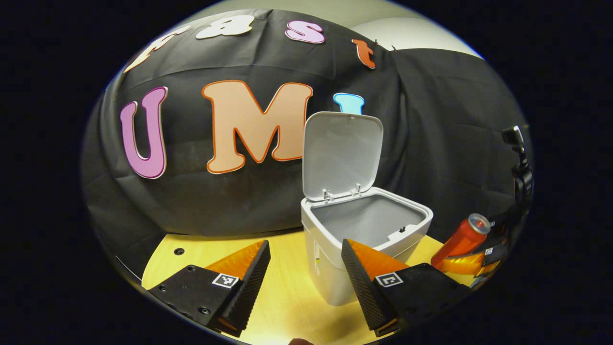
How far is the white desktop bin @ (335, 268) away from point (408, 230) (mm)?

117 millimetres.

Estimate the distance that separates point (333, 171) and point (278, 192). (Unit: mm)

260 millimetres.

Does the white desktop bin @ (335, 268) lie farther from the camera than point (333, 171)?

No.

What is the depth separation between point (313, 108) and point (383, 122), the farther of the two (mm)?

131 millimetres.

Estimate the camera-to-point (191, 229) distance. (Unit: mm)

425 millimetres.

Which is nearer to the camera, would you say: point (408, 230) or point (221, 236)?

Point (408, 230).

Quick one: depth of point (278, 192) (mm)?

496 millimetres.

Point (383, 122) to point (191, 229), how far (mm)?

956 millimetres.

